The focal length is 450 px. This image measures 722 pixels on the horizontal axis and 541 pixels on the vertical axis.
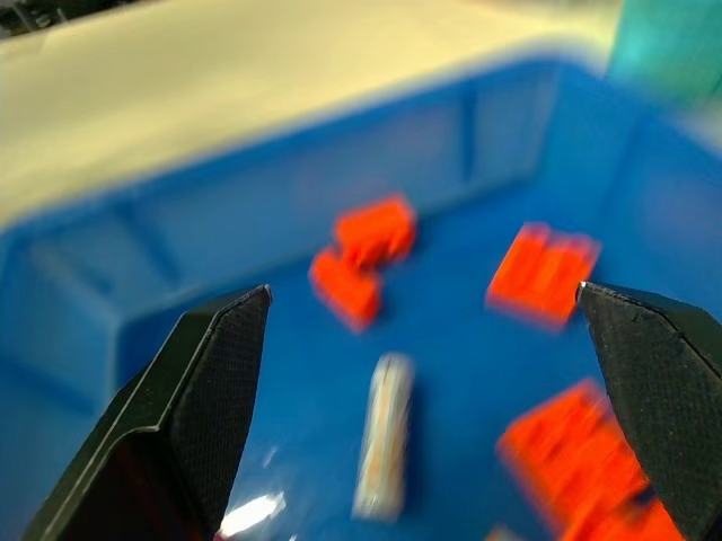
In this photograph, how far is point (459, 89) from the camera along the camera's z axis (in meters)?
0.19

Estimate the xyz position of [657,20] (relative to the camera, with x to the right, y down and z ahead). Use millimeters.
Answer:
(142, -118, 208)

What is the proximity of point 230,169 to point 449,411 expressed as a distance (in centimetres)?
12.6

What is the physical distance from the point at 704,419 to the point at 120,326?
0.21 m

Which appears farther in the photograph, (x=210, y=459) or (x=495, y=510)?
(x=495, y=510)

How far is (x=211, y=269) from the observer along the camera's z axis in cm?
20.3

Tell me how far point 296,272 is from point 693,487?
16.5cm

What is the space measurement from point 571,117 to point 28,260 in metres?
0.23

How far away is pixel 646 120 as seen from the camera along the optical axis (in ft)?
0.51

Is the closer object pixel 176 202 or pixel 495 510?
pixel 495 510

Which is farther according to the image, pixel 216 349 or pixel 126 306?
pixel 126 306

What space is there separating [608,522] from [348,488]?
0.08 m

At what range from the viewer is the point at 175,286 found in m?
0.20

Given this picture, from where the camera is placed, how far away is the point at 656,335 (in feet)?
0.25

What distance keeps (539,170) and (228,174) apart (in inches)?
5.79

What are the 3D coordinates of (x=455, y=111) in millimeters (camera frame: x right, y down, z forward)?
(44, -71, 197)

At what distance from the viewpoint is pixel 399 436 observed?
149mm

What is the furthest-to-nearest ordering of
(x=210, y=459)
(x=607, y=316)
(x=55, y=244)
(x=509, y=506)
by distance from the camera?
(x=55, y=244)
(x=509, y=506)
(x=607, y=316)
(x=210, y=459)

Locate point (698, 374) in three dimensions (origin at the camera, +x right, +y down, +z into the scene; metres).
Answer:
(0.052, 0.016, 0.066)

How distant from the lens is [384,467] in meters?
0.14

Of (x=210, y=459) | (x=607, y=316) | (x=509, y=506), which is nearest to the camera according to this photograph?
(x=210, y=459)

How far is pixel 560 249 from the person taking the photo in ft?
0.59

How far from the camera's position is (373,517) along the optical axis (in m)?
0.14
